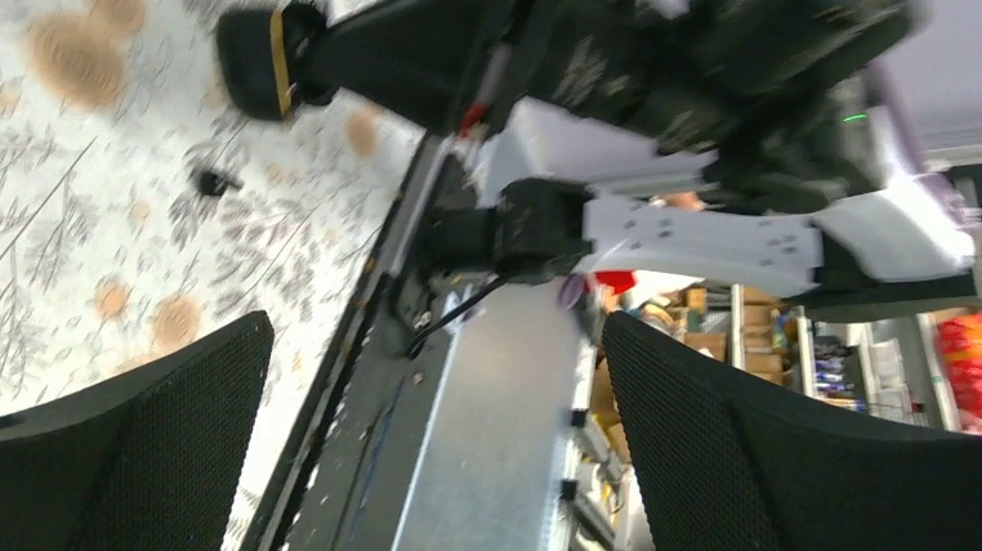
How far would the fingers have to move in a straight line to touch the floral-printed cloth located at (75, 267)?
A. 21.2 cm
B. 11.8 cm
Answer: A
